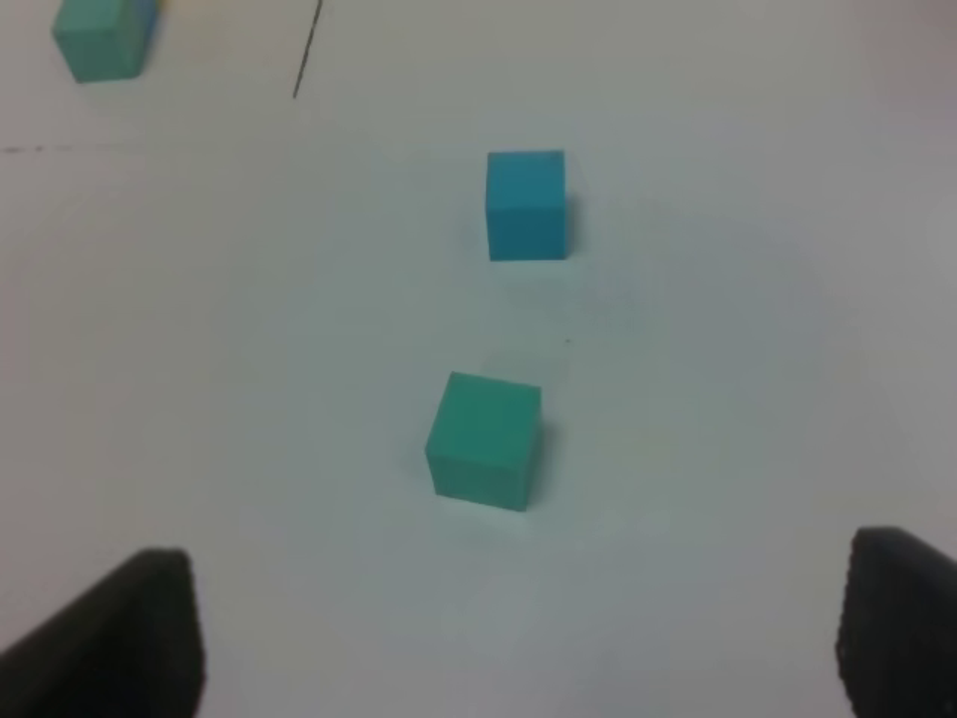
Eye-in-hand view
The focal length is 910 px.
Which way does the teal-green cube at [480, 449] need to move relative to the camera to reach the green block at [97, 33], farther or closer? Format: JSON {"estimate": "farther"}
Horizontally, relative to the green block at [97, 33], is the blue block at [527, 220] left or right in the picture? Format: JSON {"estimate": "right"}
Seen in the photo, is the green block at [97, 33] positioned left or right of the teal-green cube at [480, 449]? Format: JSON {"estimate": "left"}
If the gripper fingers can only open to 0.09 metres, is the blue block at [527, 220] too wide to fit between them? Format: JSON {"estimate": false}
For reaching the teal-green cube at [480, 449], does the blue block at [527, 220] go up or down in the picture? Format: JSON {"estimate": "down"}
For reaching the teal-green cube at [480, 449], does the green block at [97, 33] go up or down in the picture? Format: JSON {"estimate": "down"}
